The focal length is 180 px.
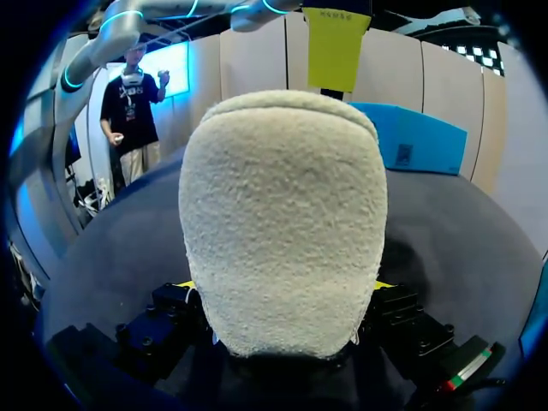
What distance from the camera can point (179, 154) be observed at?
0.533 m

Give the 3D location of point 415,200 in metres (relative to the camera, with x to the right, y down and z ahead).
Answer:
(0.205, -0.016, 0.233)

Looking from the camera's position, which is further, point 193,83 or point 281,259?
point 193,83

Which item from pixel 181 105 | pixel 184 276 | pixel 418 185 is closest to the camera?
pixel 184 276

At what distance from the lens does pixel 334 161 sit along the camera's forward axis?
0.046 meters

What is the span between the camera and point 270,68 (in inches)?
47.99

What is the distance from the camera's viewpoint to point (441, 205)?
0.218 metres

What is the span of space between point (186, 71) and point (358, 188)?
2.199 meters

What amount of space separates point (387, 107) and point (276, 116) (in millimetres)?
387

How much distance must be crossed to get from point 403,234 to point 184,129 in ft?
7.116

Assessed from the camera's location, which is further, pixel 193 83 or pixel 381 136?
pixel 193 83

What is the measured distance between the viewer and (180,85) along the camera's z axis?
1.334 meters

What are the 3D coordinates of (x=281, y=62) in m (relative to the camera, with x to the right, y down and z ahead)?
(-0.043, -1.270, 1.156)

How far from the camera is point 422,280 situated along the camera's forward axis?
0.120 metres

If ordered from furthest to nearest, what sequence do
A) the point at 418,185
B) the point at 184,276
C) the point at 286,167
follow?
the point at 418,185
the point at 184,276
the point at 286,167

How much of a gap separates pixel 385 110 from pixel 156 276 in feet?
1.561

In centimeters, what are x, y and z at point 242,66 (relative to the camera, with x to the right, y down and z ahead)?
(-41.4, -137.4, 127.4)

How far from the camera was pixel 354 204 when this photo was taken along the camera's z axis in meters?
0.049

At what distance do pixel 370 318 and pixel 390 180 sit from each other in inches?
11.76

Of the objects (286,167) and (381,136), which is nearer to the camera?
(286,167)

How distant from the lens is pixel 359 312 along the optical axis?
0.058m

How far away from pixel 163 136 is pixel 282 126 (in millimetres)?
2314

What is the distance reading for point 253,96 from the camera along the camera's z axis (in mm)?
47
